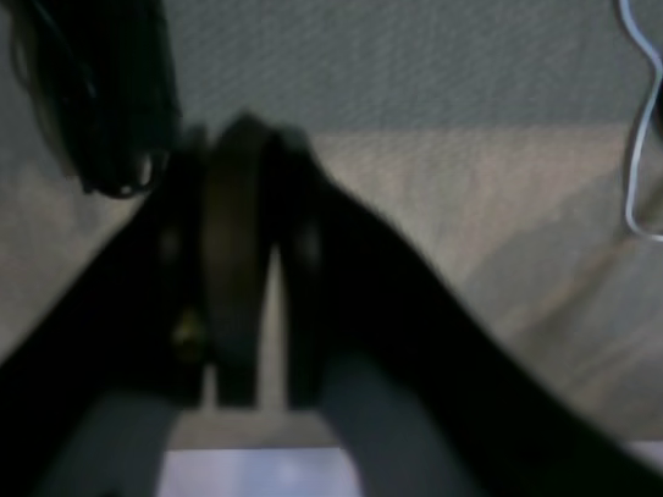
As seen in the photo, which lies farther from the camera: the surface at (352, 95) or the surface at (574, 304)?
The surface at (574, 304)

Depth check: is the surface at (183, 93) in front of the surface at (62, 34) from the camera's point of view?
No

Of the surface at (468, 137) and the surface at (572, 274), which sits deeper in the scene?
The surface at (572, 274)

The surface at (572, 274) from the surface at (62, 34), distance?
64.6 centimeters

